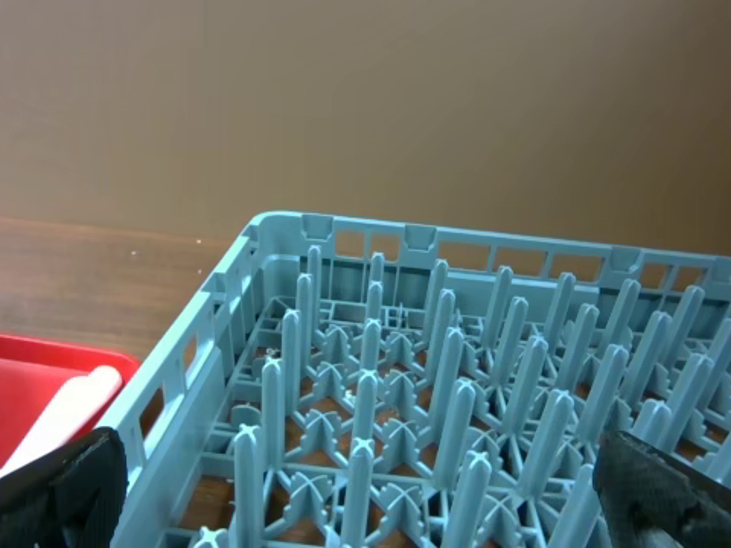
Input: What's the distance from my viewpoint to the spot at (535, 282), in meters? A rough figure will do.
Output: 0.46m
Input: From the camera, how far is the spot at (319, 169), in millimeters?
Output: 590mm
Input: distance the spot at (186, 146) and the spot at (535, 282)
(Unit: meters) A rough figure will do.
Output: 0.42m
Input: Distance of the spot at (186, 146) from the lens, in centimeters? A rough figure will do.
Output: 59cm
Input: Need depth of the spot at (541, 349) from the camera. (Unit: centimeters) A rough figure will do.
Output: 33cm
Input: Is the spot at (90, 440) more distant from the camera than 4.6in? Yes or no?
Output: no
